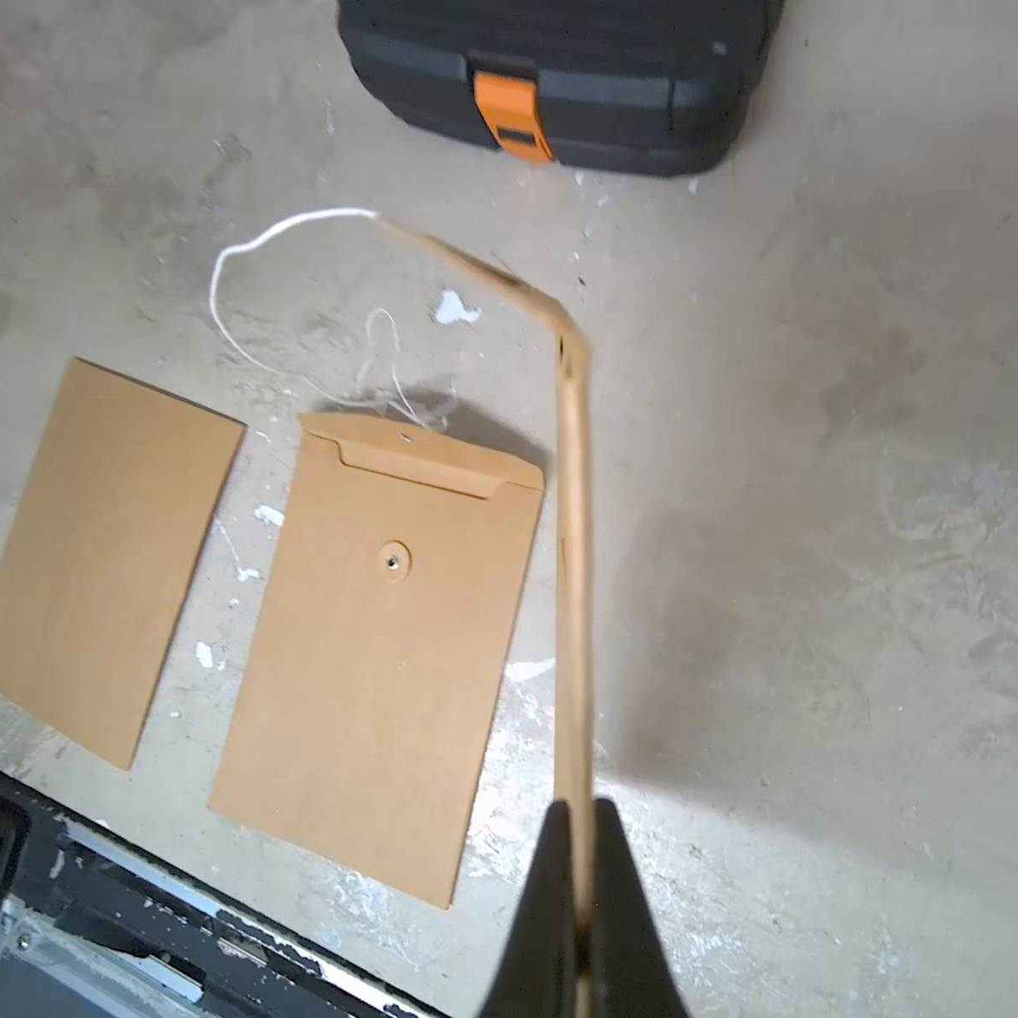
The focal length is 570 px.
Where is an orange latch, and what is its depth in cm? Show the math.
Location: (503, 93)
Edges: (500, 75), (521, 157)
Size in pixels = sqrt((521 - 500)^2 + (157 - 75)^2) = 85 px
Actual size ≈ 4.8 cm
Depth = focal length * actual size / size in pixels = 570 * 4.8 / 85 = 32.2 cm
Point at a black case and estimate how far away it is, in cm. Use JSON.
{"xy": [644, 72], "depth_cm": 29.0}
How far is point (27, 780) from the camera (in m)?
0.414
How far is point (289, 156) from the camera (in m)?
0.417
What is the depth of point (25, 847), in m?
0.405
